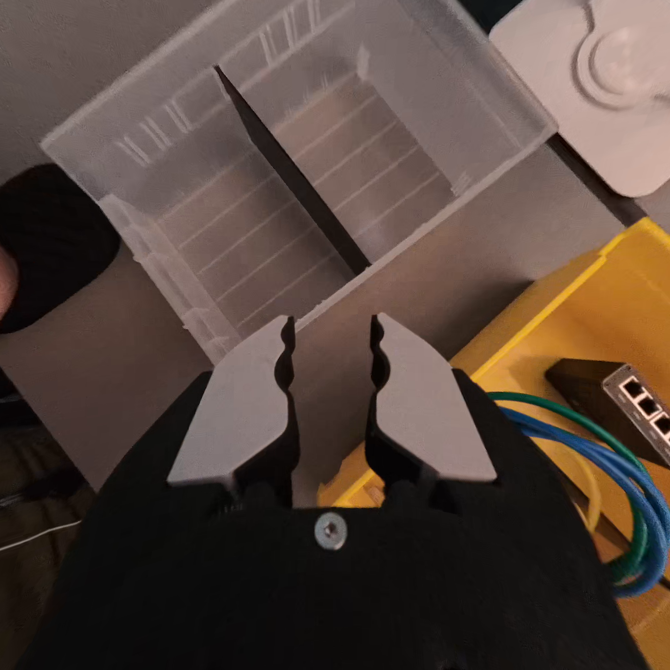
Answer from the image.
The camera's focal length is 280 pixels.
1. what is distance of the dark network switch at (612, 406) to the camera
Report lengths in centimeters. No need to be exact.
Depth: 21 centimetres.
2. Note to self: check how much farther pixel (324, 193) is from the camera than pixel (507, 463). Report lengths in centimeters. No need to be exact.
Estimated 22 centimetres.
3. Find the depth of pixel (419, 398). Report lengths in centimeters. No need to be exact.
I'd estimate 8 centimetres.
4. Let me know how far beyond pixel (181, 86) pixel (210, 249) sits along the viewing direction. Report lengths in centimeters. No need to be exact.
About 8 centimetres.
5. Find the depth of pixel (169, 73). Report lengths in centimeters. No need to be exact.
Estimated at 20 centimetres.
